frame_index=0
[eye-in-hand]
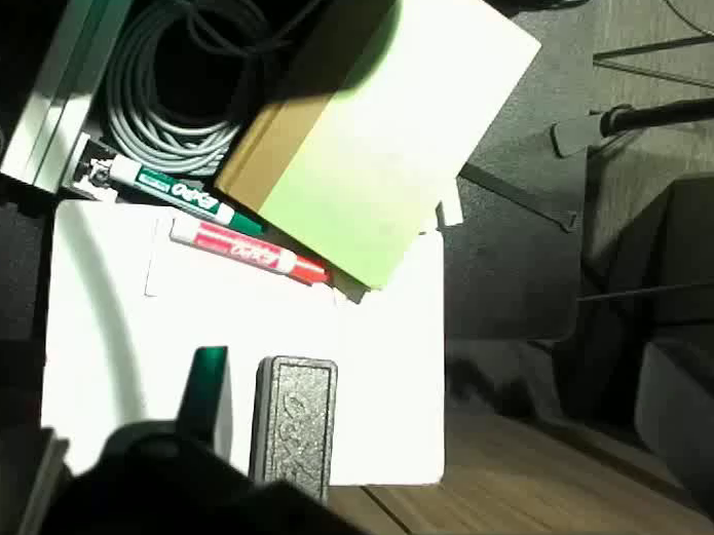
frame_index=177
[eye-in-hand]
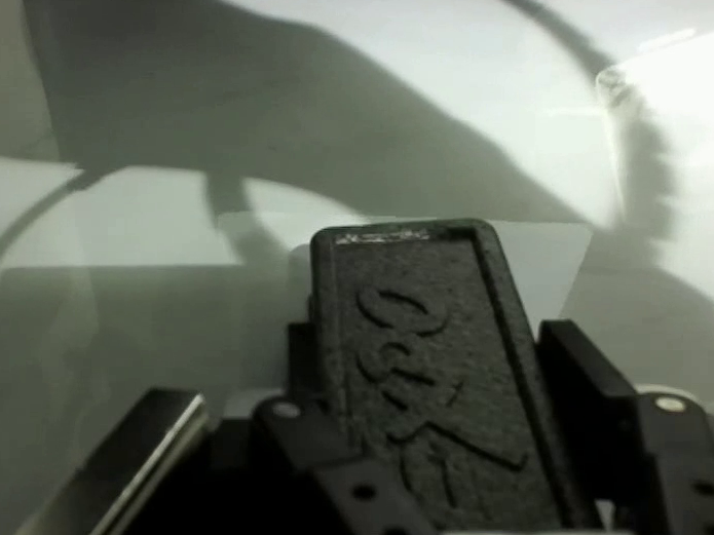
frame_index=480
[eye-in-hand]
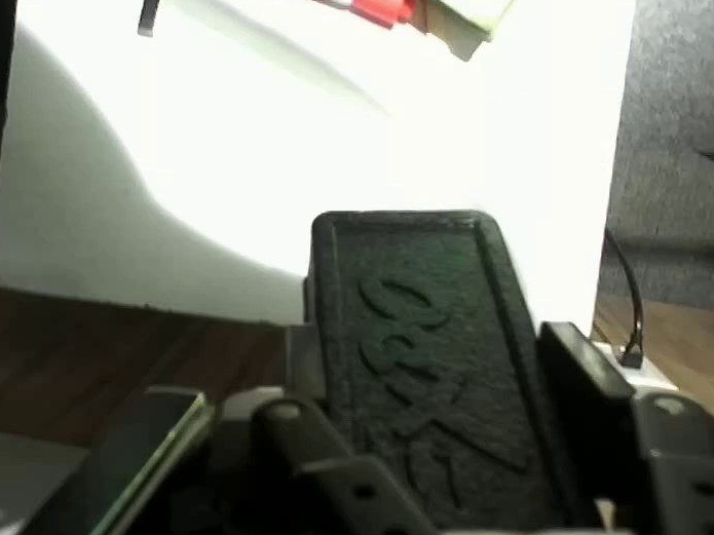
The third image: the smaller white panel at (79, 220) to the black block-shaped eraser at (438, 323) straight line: 269 millimetres.
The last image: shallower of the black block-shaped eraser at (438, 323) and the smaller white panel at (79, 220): The black block-shaped eraser.
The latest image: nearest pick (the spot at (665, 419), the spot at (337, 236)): The spot at (665, 419).
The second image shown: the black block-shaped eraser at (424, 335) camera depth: 163 millimetres.
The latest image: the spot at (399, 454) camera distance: 143 millimetres.
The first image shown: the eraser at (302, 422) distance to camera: 537 millimetres.
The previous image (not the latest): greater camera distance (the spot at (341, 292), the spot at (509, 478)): The spot at (341, 292).
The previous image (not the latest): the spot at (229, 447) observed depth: 120 millimetres.
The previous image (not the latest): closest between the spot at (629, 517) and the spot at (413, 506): The spot at (413, 506).
